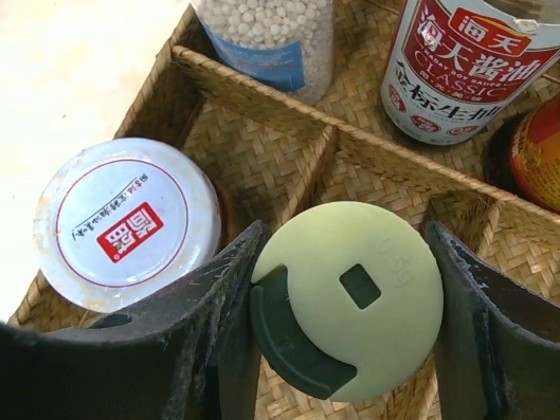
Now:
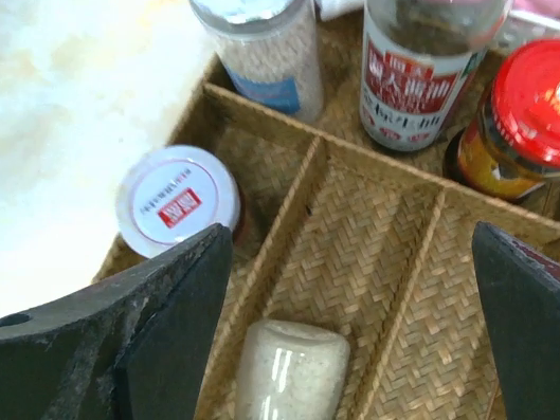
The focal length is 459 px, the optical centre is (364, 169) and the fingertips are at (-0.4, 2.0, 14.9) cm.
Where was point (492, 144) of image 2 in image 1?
out of view
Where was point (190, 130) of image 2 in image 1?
[153, 109]
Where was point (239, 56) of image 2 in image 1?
[223, 8]
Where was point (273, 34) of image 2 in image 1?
out of view
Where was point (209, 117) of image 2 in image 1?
[180, 90]
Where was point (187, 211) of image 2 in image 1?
[142, 236]
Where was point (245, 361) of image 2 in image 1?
out of view
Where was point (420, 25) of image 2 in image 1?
out of view
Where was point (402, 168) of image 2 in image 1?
[443, 172]
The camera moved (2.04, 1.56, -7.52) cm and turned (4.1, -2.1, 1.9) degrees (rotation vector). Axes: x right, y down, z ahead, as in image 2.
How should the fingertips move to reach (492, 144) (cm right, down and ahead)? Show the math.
Same point in image 1: out of view, so can't triangulate
Estimated depth ≈ 23.3 cm
Right of the camera = (x − centre x) × depth ÷ focal length = (492 − 364) × 23.3 ÷ 459 = 6.5 cm
Down from the camera = (y − centre y) × depth ÷ focal length = (144 − 169) × 23.3 ÷ 459 = -1.3 cm
From the fingertips = (right, down, depth) − fingertips = (6.5, -1.3, 23.3) − (-0.4, 2.0, 14.9) = (6.9, -3.3, 8.4) cm
Between the fingers? no
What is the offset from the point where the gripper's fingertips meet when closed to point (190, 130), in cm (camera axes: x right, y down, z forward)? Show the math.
Same point in image 1: (153, 109)
Lens distortion: small
Without the rotation = (153, 109) rotated by (-4.1, 2.1, -1.9) degrees = (173, 149)
Parallax in y = 149 − 130 = 19 px
Pixels from centre = 149 − 169 = -20 px
Depth = (focal length × move down − pixels from centre × move ahead) ÷ parallax = (459 × 1.56 − (-20) × (-7.52)) ÷ 19 = (716.04 − 150.4) ÷ 19 = 565.64 ÷ 19 = 29.8 cm
Right of the camera = (x − centre x) × depth ÷ focal length = (190 − 364) × 29.8 ÷ 459 = -11.3 cm
Down from the camera = (y − centre y) × depth ÷ focal length = (130 − 169) × 29.8 ÷ 459 = -2.5 cm
From the fingertips = (right, down, depth) − fingertips = (-11.3, -2.5, 29.8) − (-0.4, 2.0, 14.9) = (-10.9, -4.5, 14.9) cm
Between the fingers? no
